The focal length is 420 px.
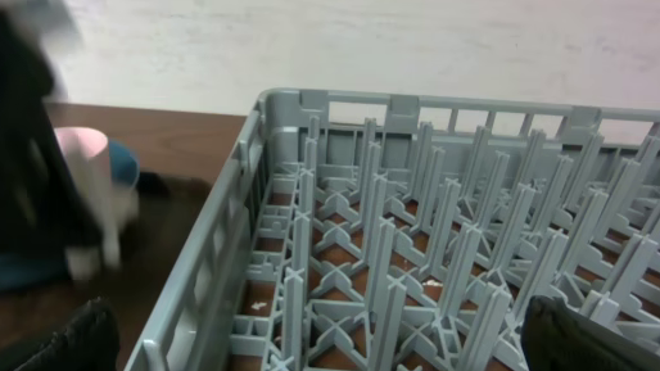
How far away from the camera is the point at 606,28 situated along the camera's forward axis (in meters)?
0.532

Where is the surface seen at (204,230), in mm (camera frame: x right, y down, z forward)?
(-69, 25, 228)

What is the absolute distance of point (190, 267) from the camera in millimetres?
203

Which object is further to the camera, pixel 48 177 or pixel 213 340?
pixel 213 340

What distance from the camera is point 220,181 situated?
27.2cm

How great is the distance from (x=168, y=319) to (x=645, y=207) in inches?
18.68

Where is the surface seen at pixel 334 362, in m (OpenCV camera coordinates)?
(0.003, 0.114, 0.269)

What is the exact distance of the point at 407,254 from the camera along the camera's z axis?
1.158 ft

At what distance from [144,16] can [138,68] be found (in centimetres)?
7.7

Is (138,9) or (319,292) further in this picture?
(138,9)

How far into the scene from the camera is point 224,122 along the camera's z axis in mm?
594

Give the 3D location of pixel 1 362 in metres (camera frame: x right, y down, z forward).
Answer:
(-0.051, 0.028, 0.062)

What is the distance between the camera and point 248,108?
0.614 meters

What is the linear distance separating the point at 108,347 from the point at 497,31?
1.873 ft

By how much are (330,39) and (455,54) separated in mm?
167

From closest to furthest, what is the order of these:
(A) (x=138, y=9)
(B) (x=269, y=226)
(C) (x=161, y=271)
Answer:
(C) (x=161, y=271)
(B) (x=269, y=226)
(A) (x=138, y=9)

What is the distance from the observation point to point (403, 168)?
0.453m

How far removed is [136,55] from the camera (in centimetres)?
58.4

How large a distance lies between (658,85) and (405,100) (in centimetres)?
38.3

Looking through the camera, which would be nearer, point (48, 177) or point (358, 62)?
point (48, 177)

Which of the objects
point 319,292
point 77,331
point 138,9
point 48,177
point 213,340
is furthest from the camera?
point 138,9

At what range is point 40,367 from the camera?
0.223 ft

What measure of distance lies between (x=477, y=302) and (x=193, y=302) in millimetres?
206
